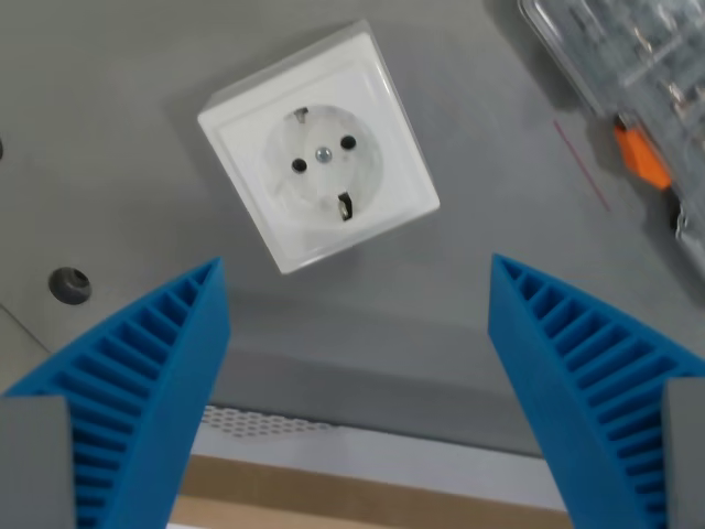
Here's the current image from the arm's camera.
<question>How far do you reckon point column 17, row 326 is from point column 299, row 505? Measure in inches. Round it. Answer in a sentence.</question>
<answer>Between point column 17, row 326 and point column 299, row 505, the distance is 6 in.</answer>
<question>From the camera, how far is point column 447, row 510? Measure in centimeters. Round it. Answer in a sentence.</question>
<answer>The z-distance from the camera to point column 447, row 510 is 27 cm.</answer>
